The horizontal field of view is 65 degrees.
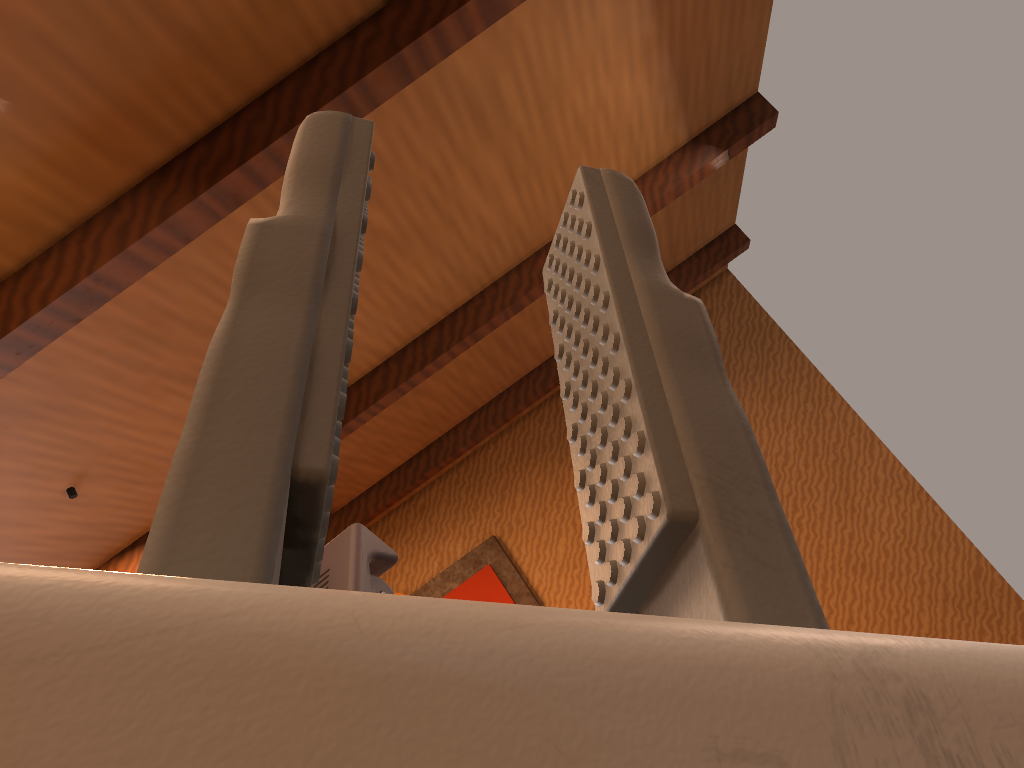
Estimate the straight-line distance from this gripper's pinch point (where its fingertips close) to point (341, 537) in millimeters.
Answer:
608

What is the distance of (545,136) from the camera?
2.422 meters

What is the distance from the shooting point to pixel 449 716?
0.145 ft

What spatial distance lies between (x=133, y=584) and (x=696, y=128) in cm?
314.6

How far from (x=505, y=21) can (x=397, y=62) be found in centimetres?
40.3

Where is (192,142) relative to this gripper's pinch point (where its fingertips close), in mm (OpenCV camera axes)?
(-664, -469, 1534)

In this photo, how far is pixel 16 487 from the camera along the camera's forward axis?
229.4cm

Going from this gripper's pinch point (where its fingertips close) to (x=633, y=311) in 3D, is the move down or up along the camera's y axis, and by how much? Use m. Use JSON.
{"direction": "down", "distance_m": 0.030}

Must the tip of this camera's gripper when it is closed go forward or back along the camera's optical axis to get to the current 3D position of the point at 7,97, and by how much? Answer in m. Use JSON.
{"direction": "forward", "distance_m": 1.230}

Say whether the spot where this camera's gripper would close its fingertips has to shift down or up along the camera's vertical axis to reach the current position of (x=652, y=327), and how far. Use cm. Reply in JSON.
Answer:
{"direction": "down", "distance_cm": 3.2}

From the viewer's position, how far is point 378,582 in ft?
2.286

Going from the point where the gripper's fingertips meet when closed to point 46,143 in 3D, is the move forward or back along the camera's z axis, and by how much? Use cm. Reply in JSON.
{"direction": "forward", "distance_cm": 134.2}

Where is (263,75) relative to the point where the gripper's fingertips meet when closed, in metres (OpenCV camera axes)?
(-0.504, -0.598, 1.502)

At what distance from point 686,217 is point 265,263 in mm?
3682

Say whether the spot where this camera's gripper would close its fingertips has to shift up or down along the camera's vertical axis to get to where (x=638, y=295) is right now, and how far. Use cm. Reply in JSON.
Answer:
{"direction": "down", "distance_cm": 2.8}

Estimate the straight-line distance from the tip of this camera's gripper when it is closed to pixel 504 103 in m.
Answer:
2.163

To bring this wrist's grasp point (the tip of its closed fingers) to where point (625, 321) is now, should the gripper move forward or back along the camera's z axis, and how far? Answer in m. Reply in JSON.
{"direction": "back", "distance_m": 0.042}

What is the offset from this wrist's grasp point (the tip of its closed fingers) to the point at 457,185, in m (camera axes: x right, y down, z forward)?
(-0.153, -0.550, 2.219)

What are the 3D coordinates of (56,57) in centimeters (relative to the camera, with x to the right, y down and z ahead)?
(-78.1, -56.0, 136.5)

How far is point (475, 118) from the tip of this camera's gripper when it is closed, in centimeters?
213.0
